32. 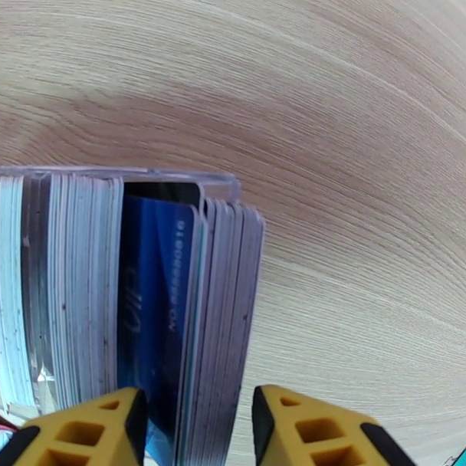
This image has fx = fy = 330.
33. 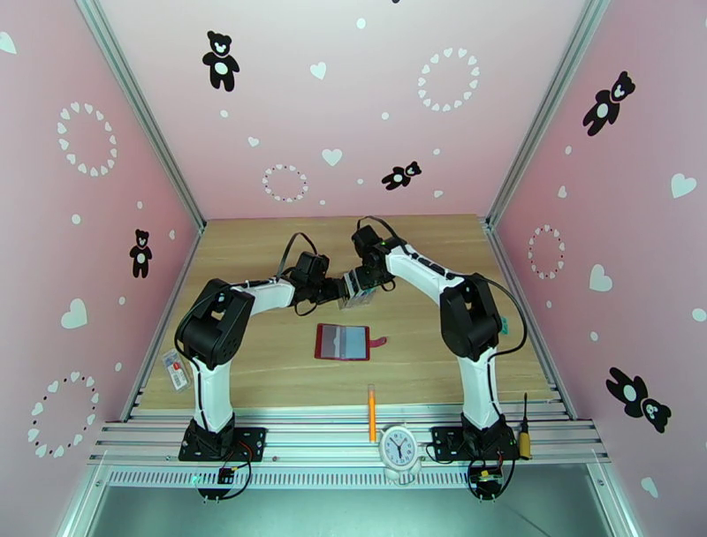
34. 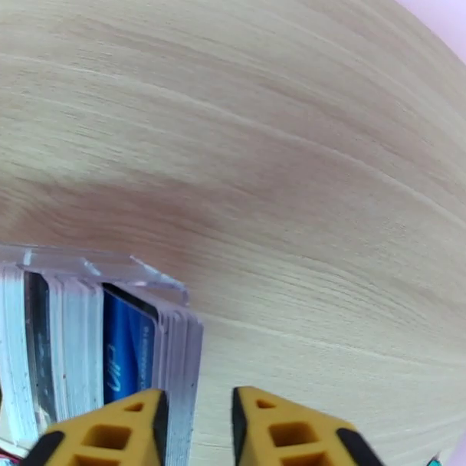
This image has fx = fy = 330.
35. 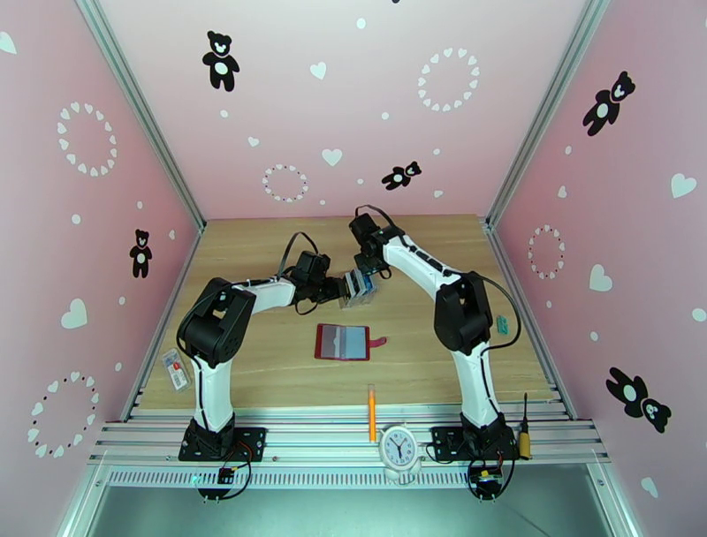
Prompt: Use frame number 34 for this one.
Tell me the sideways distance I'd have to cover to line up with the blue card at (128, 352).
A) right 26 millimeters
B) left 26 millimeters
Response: B

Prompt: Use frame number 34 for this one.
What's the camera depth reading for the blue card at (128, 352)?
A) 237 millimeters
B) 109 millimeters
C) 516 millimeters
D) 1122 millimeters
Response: B

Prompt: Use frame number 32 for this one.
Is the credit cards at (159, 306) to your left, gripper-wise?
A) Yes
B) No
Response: A

